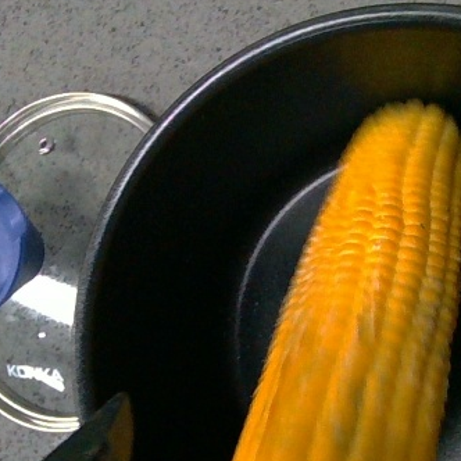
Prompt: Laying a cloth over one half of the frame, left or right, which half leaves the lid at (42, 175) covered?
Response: left

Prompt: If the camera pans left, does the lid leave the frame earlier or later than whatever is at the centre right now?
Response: later

